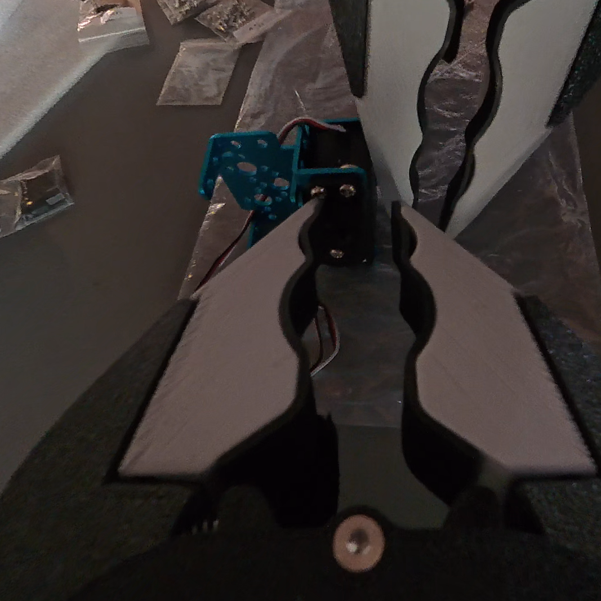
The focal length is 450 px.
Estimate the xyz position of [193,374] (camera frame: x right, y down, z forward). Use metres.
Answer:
(-0.017, 0.012, 0.082)

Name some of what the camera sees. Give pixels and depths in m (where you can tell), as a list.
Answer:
- blue metal bracket (246, 171)
- clear plastic bag (556, 177)
- black servo (343, 235): 0.159 m

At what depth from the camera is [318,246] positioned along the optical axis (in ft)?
0.389

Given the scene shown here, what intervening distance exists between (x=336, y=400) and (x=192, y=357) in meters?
0.101

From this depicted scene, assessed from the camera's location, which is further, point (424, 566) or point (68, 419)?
point (68, 419)

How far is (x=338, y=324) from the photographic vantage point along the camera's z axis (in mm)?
189

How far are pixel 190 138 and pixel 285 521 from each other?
193mm

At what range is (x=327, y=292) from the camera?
195mm

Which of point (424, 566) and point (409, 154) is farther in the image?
point (409, 154)

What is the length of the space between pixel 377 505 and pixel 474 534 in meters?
0.116

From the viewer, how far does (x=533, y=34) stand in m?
0.118

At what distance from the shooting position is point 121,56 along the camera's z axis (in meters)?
0.294

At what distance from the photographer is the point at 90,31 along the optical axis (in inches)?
11.60

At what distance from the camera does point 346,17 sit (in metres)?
0.128

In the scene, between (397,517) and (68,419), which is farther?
(397,517)

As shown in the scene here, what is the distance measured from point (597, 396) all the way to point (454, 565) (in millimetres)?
38

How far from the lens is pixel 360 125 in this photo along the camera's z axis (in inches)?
6.34

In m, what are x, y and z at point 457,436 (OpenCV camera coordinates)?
(0.024, 0.020, 0.068)
